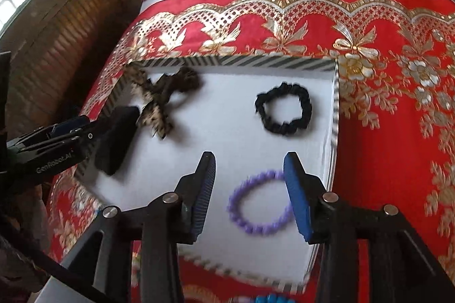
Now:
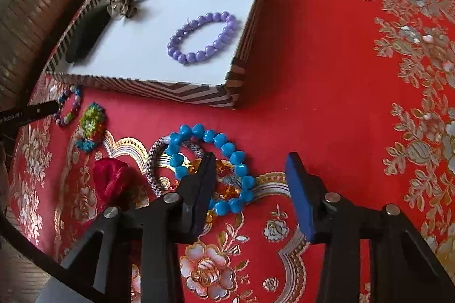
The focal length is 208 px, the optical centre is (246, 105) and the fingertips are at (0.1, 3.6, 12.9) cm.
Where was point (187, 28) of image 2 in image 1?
[246, 187]
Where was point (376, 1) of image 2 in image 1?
[434, 135]
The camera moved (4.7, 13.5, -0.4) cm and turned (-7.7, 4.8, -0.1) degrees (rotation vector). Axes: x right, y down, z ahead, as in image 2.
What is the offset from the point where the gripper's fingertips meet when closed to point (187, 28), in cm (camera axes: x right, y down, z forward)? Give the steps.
Same point in image 1: (246, 187)
Lens distortion: too large to triangulate
Estimated depth ~ 20.4 cm
Right of the camera ~ -6.2 cm
Down from the camera ~ -8.2 cm
From the fingertips = (right, down, depth) - fingertips = (-6.2, -8.2, 20.4) - (0.1, 3.6, 12.9) = (-6.3, -11.8, 7.5) cm
Between the fingers? no
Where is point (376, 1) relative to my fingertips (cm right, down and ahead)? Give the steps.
Same point in image 1: (434, 135)
Lens distortion: too large to triangulate
Estimated depth ~ 18.7 cm
Right of the camera ~ 15.3 cm
Down from the camera ~ -12.3 cm
From the fingertips = (right, down, depth) - fingertips = (15.3, -12.3, 18.7) - (0.1, 3.6, 12.9) = (15.2, -15.9, 5.8) cm
Between the fingers? no
